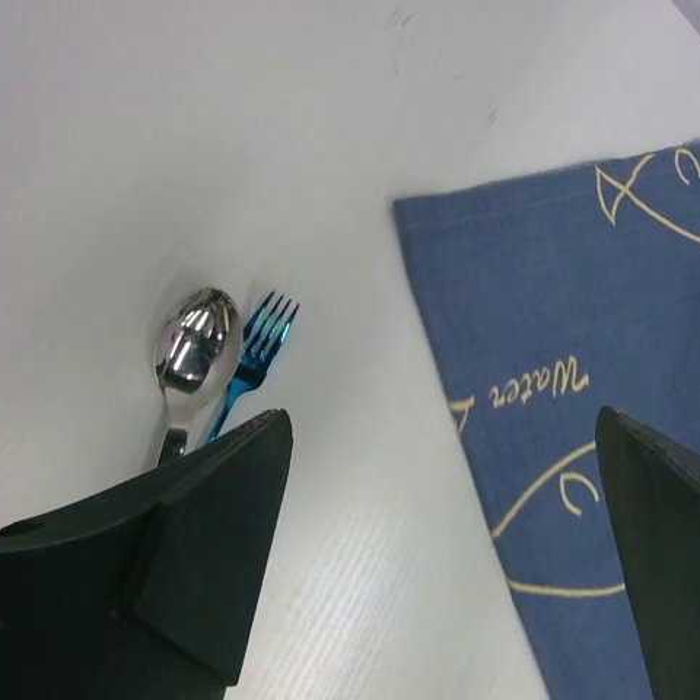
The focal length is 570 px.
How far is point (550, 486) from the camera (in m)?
0.402
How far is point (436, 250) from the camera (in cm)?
37.9
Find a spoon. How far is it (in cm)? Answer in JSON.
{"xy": [199, 346], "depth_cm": 28.4}
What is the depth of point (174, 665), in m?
0.087
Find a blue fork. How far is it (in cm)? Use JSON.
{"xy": [266, 331], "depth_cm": 32.0}
